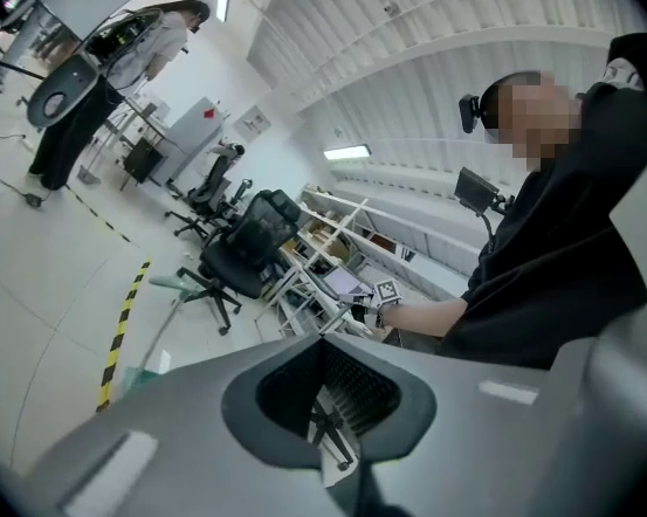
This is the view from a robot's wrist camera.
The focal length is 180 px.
Distance, the point at x=359, y=222 to the office chair seen at x=248, y=246? (Unit: m)

Around 2.13 m.

Range to the office chair seen at x=248, y=246? (Unit: m)

Around 1.52 m.

At what distance from the camera does the point at x=191, y=253 appear? (Unit: m)

Around 1.71 m.

In this image, which is closer: the point at x=202, y=307 or the point at x=287, y=218?

The point at x=202, y=307.

At what distance from the camera does the point at x=291, y=143 appear? (Unit: m)

Around 3.37 m.

Who's farther from the camera here, the point at x=214, y=195 or the point at x=421, y=164?

The point at x=421, y=164.

